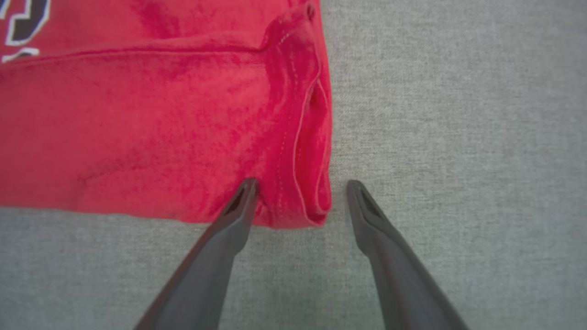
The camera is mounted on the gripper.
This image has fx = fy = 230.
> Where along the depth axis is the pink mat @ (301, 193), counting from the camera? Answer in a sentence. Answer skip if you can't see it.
skip
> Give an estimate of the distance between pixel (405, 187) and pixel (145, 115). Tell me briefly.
Around 4.7 inches, point to point.
